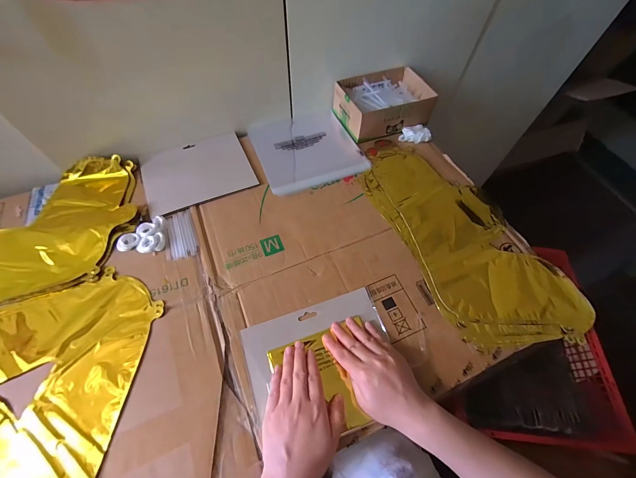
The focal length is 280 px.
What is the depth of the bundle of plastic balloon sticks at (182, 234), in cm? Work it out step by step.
Opposite edges: (182, 211), (182, 258)
True size ~ 7.9 cm
Size in the image = 258 - 211 = 47 px
Distance from the camera = focal length * true size / size in the image = 280 * 7.9 / 47 = 47.1 cm
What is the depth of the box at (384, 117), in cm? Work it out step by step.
Opposite edges: (335, 115), (433, 89)
True size ~ 22.0 cm
Size in the image = sqrt((433 - 335)**2 + (115 - 89)**2) = 101 px
Distance from the camera = focal length * true size / size in the image = 280 * 22.0 / 101 = 61.0 cm
